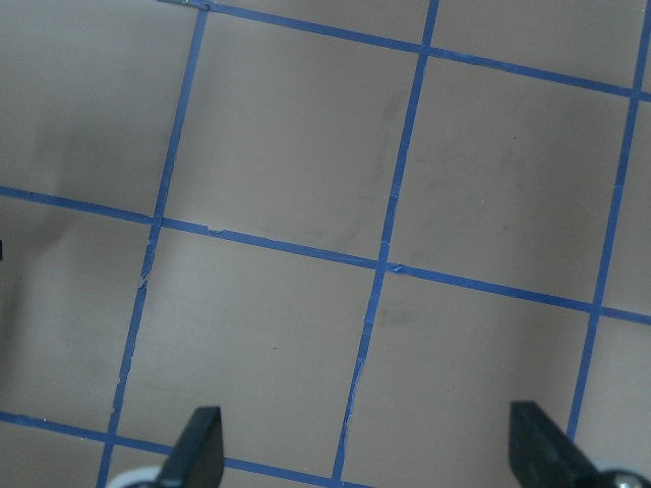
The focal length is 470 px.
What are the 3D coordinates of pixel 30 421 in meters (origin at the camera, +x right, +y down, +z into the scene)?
(-0.315, 0.187, 0.499)

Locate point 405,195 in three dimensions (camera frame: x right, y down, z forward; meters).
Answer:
(0.084, -0.053, 0.507)

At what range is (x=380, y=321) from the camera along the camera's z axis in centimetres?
50.5

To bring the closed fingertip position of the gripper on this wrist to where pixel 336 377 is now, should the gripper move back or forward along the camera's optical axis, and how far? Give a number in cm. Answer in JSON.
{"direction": "forward", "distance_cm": 34.3}

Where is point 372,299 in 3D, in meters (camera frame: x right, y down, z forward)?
(0.049, 0.058, 0.505)

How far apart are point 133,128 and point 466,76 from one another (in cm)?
36.1

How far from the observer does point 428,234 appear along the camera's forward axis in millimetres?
507

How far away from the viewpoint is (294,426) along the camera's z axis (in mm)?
503

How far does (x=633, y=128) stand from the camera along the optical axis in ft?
1.67

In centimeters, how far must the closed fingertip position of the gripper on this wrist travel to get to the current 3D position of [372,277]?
34.8

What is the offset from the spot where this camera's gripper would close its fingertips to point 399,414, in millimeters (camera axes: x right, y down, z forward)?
(65, 122, 344)

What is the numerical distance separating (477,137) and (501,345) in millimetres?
224

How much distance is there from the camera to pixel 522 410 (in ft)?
0.46

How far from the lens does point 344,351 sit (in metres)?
0.50

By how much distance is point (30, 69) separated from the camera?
0.50m

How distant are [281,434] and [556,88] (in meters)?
0.47

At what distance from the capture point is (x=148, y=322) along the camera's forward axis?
1.646 ft

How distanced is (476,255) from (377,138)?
164 mm

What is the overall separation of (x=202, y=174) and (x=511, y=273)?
0.35 m

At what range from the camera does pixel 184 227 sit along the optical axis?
0.50 m

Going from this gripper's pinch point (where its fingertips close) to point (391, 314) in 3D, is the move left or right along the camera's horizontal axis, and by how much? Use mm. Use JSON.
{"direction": "right", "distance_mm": 56}

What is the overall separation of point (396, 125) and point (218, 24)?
220mm
